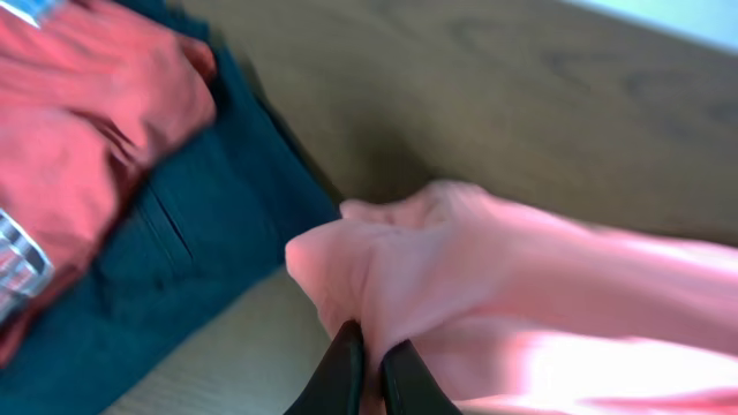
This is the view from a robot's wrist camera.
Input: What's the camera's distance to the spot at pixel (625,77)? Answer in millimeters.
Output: 410 mm.
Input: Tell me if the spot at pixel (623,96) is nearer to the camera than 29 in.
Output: Yes.
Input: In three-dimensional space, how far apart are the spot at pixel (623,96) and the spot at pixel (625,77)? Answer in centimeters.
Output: 2.7 cm.
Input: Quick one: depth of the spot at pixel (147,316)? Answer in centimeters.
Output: 20.8 cm.
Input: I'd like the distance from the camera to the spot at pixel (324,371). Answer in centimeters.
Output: 6.7 cm.
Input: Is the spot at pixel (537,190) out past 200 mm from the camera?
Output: Yes.
